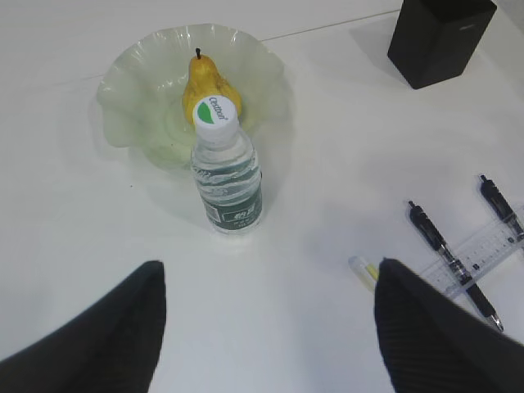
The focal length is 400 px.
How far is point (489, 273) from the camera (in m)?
0.398
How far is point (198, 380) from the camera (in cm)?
36.0
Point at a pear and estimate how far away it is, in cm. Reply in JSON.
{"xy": [206, 82], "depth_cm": 44.2}
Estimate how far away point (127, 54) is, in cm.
49.2
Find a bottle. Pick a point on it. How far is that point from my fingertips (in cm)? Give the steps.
Where the fingertips would meet: at (269, 289), depth ≈ 12.0 cm
Bottle: at (224, 161), depth ≈ 31.5 cm
Forward = object depth − fingertip depth = 31.5 − 12.0 = 19.5 cm
Right of the fingertips ≈ -3.2 cm
Down from the fingertips ≈ -4.8 cm
Distance = √(forward² + right² + down²) = √(19.5² + (-3.2)² + (-4.8)²) = 20.3 cm
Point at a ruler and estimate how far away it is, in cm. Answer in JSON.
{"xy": [488, 247], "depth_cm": 40.9}
